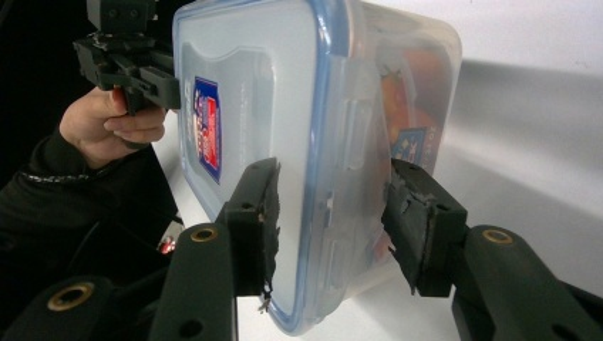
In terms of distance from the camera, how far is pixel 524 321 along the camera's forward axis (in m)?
0.05

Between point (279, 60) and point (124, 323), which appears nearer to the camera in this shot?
point (124, 323)

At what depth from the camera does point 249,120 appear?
0.14 metres

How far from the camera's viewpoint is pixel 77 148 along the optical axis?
0.34m

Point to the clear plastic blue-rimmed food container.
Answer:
(299, 128)

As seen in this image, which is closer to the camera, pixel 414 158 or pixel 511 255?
pixel 511 255

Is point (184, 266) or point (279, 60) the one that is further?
point (279, 60)

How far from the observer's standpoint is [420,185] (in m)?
0.08

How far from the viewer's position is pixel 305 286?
0.10 m

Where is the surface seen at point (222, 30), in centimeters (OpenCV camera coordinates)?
(-4.1, -7.3, 16.0)

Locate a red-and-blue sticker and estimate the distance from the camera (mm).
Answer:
[208, 128], 199 mm

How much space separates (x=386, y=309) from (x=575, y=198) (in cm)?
8.9

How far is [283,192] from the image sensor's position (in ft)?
0.34

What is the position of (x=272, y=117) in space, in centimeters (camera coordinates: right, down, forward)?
(-1.0, -1.9, 11.1)

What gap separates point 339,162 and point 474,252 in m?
0.04

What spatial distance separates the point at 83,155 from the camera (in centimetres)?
34.3

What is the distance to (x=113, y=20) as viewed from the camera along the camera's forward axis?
27.1cm

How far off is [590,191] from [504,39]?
88 mm

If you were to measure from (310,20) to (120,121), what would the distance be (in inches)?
11.03
